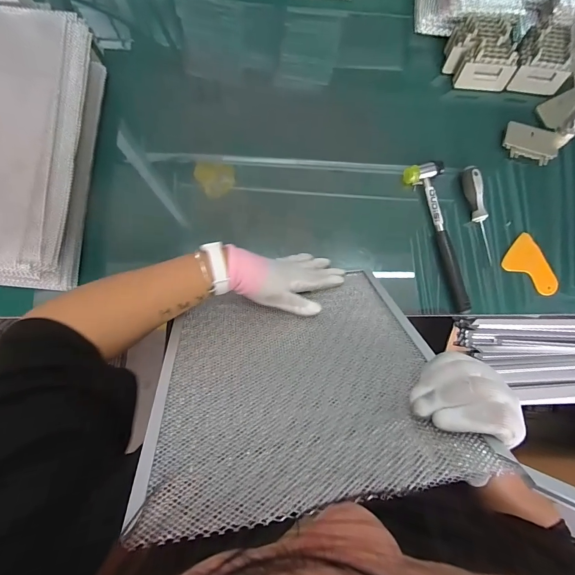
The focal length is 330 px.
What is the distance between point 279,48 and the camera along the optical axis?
0.667 metres

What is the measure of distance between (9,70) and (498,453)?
2.303 ft

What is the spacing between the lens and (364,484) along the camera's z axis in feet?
0.759

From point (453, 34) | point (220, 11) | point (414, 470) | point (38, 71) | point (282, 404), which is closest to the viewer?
point (414, 470)

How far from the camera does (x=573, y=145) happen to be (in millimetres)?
602

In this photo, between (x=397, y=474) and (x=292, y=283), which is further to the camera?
(x=292, y=283)

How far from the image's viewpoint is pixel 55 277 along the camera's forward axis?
1.517 feet

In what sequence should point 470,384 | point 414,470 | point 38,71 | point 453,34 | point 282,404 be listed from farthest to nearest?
point 453,34 > point 38,71 > point 282,404 > point 470,384 > point 414,470

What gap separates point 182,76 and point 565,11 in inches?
30.27

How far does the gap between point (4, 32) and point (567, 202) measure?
914 mm

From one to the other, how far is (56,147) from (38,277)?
0.167 meters

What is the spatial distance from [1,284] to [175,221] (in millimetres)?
643

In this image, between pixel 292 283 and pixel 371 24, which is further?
pixel 371 24

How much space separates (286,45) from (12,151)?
497 mm

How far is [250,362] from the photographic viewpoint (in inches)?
13.93

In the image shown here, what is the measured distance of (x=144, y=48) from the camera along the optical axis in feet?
2.786

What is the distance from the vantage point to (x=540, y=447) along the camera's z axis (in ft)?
3.142

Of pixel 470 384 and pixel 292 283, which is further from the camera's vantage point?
pixel 292 283

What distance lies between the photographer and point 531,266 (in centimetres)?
53.8

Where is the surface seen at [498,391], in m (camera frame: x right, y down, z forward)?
(0.168, 0.084, 0.257)

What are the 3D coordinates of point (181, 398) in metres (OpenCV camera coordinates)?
(-0.102, 0.108, 0.316)

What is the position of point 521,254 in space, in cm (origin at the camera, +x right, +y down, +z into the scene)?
(38.1, -5.1, 54.1)

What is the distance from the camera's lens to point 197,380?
0.336 metres
